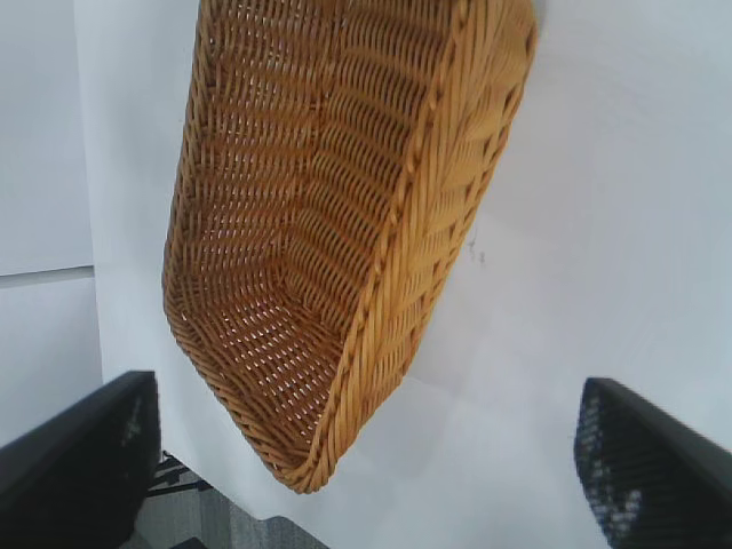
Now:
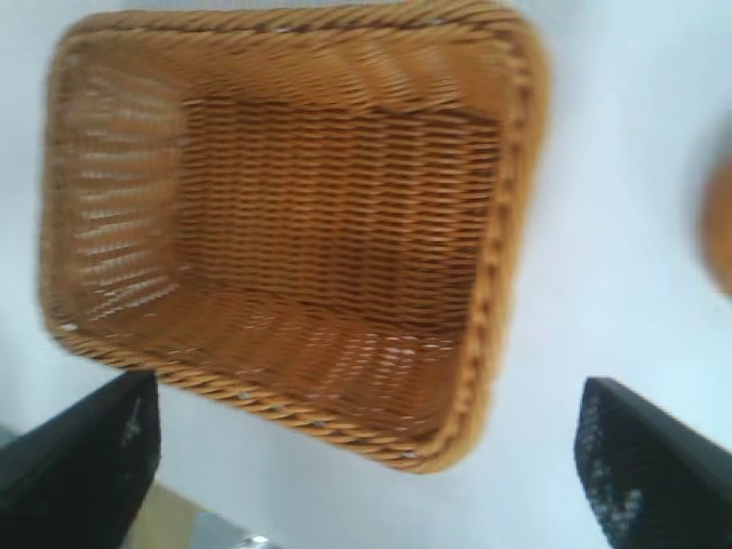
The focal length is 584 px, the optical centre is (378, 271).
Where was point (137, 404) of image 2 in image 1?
on the gripper
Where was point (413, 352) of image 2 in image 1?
hidden
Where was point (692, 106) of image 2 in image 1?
out of view
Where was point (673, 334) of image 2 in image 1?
out of view
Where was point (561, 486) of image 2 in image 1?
out of view
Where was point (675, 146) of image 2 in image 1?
out of view
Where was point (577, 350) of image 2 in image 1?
out of view
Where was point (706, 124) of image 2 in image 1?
out of view
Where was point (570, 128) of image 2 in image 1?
out of view
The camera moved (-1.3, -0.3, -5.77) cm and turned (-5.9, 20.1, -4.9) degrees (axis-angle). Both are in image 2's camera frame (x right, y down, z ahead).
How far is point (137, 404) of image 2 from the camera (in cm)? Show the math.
Match in image 1: it moves with the camera, so can't triangulate
Depth ≈ 10.9 cm
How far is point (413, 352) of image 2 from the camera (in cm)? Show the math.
Match in image 1: hidden, so can't triangulate
Depth ≈ 31.5 cm
